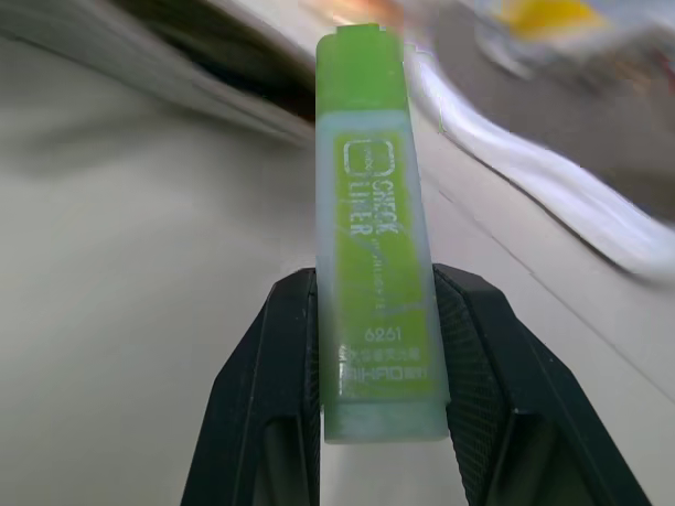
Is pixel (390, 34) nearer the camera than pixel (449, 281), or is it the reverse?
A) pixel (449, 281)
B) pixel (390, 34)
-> A
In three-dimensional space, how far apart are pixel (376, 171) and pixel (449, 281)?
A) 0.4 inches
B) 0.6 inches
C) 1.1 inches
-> C
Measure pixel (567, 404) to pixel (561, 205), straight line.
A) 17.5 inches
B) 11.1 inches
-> B
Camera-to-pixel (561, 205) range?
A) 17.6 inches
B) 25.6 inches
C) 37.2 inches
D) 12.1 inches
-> D
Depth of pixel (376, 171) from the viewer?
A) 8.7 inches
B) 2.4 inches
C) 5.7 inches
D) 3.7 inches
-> D
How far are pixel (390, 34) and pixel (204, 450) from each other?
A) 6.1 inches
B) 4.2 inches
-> B
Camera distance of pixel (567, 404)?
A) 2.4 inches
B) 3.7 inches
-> A
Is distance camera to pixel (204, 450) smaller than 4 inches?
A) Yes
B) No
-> A
